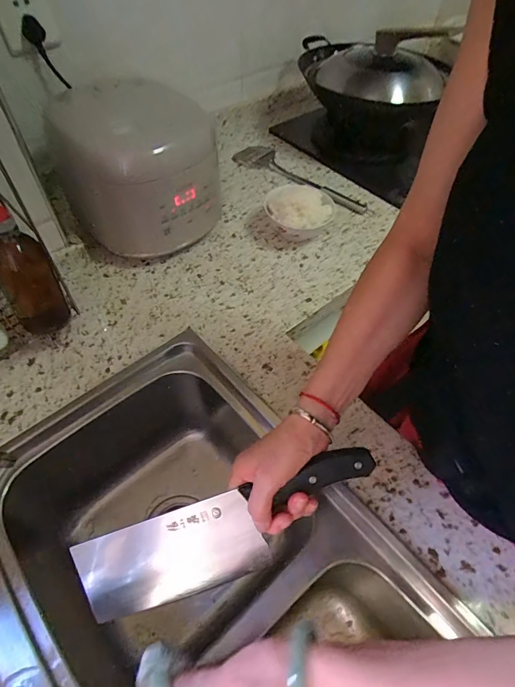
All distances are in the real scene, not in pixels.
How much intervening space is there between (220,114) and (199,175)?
45.8 cm

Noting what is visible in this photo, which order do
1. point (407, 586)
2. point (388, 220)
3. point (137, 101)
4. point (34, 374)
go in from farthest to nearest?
point (388, 220)
point (137, 101)
point (34, 374)
point (407, 586)

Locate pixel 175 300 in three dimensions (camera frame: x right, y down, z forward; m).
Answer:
(-0.136, -0.072, 0.633)

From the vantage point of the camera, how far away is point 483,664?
25.2cm

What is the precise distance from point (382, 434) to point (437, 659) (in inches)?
10.41

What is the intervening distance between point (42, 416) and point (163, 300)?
24.7 centimetres

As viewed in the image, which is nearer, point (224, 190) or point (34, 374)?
point (34, 374)

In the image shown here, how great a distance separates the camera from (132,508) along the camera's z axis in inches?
24.69

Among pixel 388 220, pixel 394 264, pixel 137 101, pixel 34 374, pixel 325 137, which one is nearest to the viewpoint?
pixel 394 264

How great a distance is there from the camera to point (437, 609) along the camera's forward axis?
398 mm

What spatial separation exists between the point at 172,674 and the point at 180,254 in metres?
0.585

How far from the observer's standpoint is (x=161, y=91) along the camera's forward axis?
68.7 centimetres

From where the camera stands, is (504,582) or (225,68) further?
(225,68)

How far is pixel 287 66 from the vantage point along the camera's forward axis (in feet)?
3.471

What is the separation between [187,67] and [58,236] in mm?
502

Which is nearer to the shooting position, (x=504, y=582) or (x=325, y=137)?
(x=504, y=582)

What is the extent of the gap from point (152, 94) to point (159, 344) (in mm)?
454

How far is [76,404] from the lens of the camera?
1.680 ft

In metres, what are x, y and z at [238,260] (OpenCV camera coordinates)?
(-0.035, -0.151, 0.696)

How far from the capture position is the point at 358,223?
0.780 meters

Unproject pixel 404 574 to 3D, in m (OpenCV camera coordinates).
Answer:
(0.161, 0.253, 0.418)

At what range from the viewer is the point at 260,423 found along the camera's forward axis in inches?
20.48

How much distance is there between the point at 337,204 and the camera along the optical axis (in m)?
0.792
